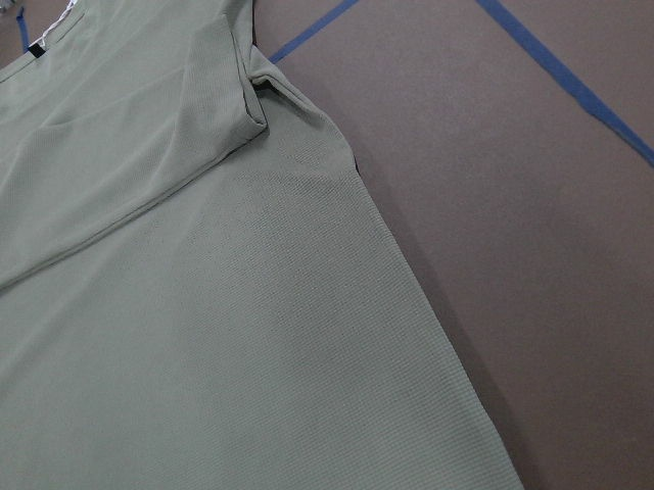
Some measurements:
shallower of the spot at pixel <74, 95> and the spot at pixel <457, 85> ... spot at pixel <457, 85>
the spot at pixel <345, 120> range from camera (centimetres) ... 33.5
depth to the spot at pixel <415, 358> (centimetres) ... 25.8
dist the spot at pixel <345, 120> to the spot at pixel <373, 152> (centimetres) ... 3.6
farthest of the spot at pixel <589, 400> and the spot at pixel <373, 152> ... spot at pixel <373, 152>
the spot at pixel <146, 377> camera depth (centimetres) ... 32.9
